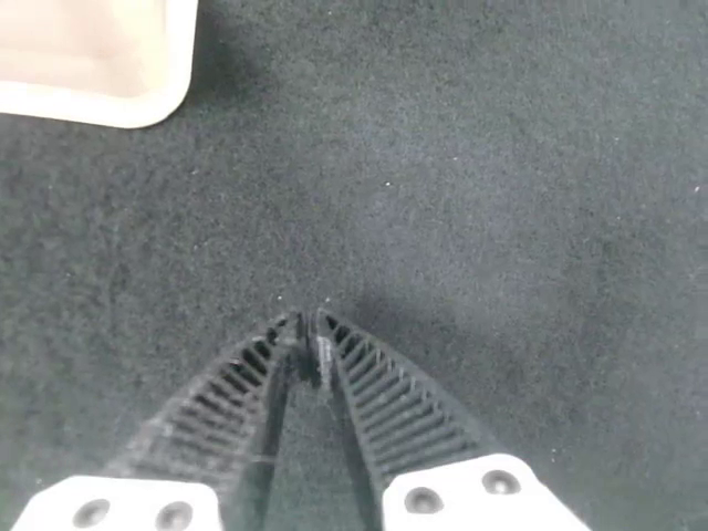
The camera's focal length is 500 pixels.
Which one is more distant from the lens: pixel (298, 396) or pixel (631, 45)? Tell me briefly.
The farther one is pixel (631, 45).
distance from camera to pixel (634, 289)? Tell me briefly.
Around 17.8 cm.
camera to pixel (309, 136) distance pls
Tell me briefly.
The camera is 16.4 cm from pixel (309, 136).
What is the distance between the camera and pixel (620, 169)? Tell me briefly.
Maybe 18.3 cm.
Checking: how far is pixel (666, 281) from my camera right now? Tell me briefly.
Somewhere near 18.0 cm.
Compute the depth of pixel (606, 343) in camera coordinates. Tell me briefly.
17.4 cm.
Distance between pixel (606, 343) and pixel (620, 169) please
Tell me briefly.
Around 6.3 cm.
